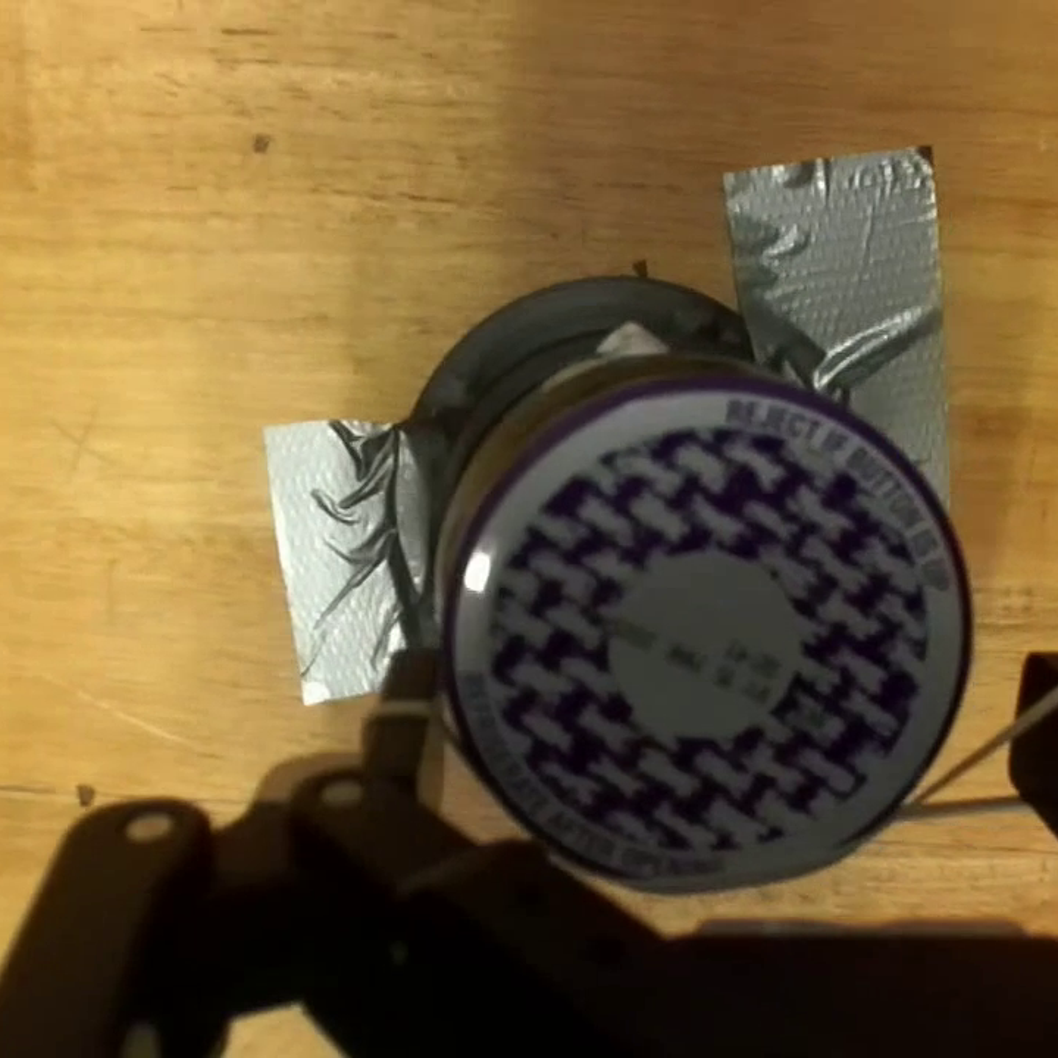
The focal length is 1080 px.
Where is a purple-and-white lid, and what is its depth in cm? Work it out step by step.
Location: (706, 614)
Endpoints: (445, 649), (970, 617)
Apparent span = sqrt((970 - 445)**2 + (649 - 617)**2) = 526 px
True span ~ 6.3 cm
Distance = focal length * true span / apparent span = 1080 * 6.3 / 526 = 12.9 cm
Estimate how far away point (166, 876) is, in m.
0.099
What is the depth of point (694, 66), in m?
0.249
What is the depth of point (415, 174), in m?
0.254
